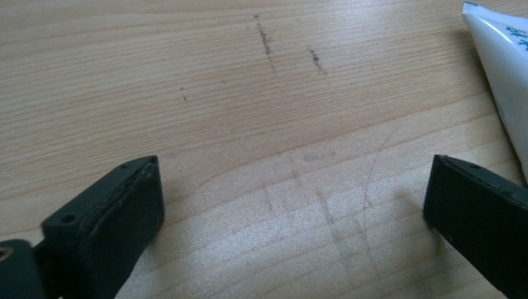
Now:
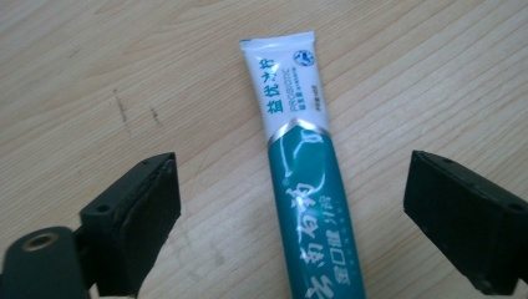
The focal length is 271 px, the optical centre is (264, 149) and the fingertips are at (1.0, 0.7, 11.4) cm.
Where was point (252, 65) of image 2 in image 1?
[487, 32]
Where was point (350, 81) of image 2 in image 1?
out of view
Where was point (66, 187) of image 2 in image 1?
[160, 112]
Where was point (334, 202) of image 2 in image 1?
out of view
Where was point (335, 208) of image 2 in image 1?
out of view
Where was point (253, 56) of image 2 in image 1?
[487, 23]
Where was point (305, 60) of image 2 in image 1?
out of view
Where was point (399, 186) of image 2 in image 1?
out of view
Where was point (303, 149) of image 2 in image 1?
out of view
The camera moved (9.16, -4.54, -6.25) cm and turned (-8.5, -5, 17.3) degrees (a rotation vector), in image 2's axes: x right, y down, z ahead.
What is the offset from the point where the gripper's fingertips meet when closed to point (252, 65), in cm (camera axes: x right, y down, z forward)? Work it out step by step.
Match in image 1: (487, 32)
Lens distortion: small
Corrected for the turn = (487, 32) rotated by (8.5, 5, -17.3) degrees = (495, -111)
Parallax in x = 495 − 252 = 243 px
Pixels from centre = 495 − 264 = 231 px
Depth = (focal length × move right − pixels from centre × move ahead) ÷ parallax = (271 × 9.16 − 231 × (-6.25)) ÷ 243 = (2482.36 − (-1443.75)) ÷ 243 = 3926.11 ÷ 243 = 16.2 cm
Right of the camera = (x − centre x) × depth ÷ focal length = (252 − 264) × 16.2 ÷ 271 = -0.7 cm
Down from the camera = (y − centre y) × depth ÷ focal length = (65 − 149) × 16.2 ÷ 271 = -5.0 cm
From the fingertips = (right, down, depth) − fingertips = (-0.7, -5.0, 16.2) − (1.0, 0.7, 11.4) = (-1.7, -5.7, 4.8) cm
Is that point where the fingertips would close? no
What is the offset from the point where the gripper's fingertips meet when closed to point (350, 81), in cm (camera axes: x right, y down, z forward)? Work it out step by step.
Match in image 1: out of view, so can't triangulate
Depth by eye ≈ 16.0 cm
Right of the camera = (x − centre x) × depth ÷ focal length = (350 − 264) × 16.0 ÷ 271 = 5.1 cm
Down from the camera = (y − centre y) × depth ÷ focal length = (81 − 149) × 16.0 ÷ 271 = -4.0 cm
From the fingertips = (right, down, depth) − fingertips = (5.1, -4.0, 16.0) − (1.0, 0.7, 11.4) = (4.1, -4.7, 4.6) cm
Is that point where the fingertips would close? no
